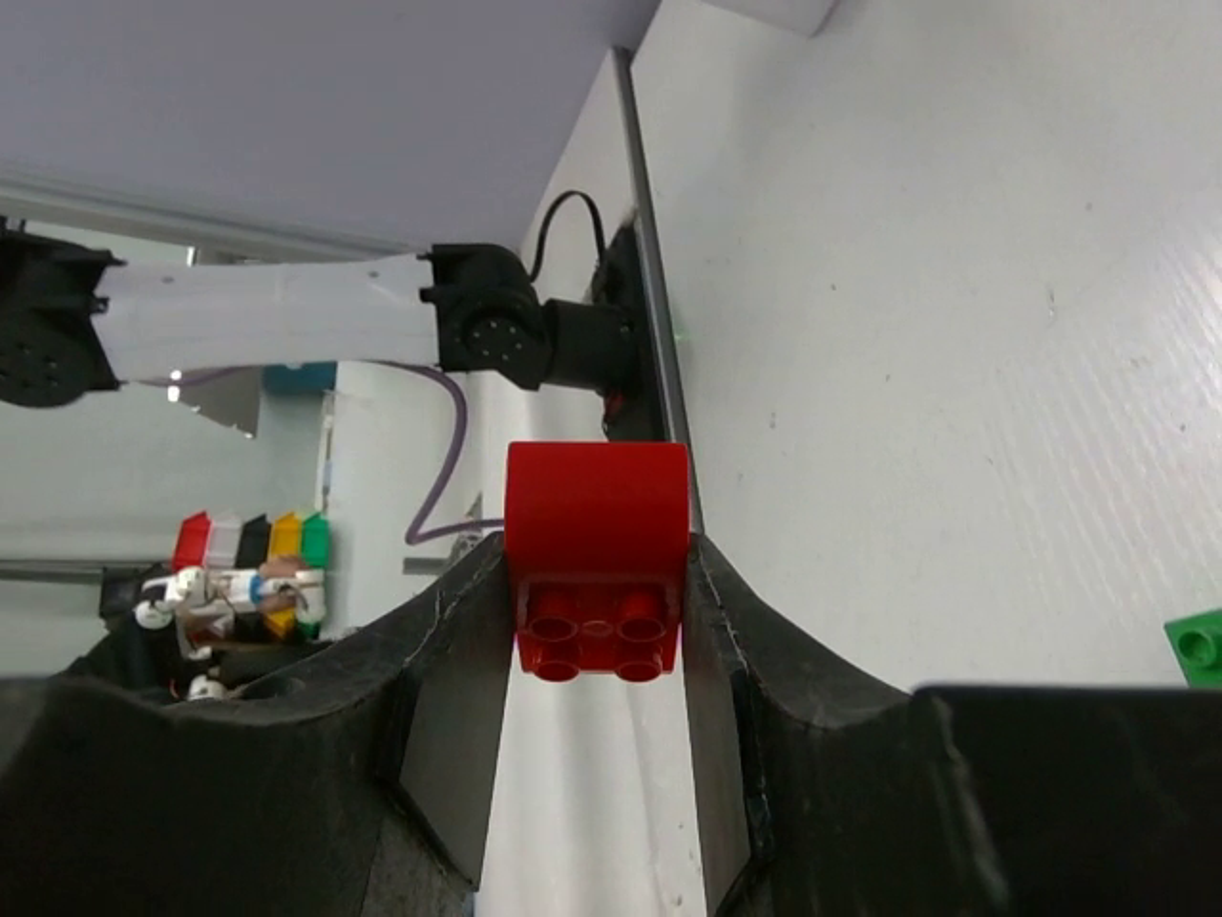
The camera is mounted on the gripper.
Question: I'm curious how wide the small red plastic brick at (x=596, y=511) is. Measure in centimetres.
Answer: approximately 3.0 cm

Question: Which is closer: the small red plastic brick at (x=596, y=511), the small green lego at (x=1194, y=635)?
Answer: the small red plastic brick

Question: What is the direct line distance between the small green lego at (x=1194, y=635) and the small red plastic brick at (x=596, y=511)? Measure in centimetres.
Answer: approximately 15.9 cm

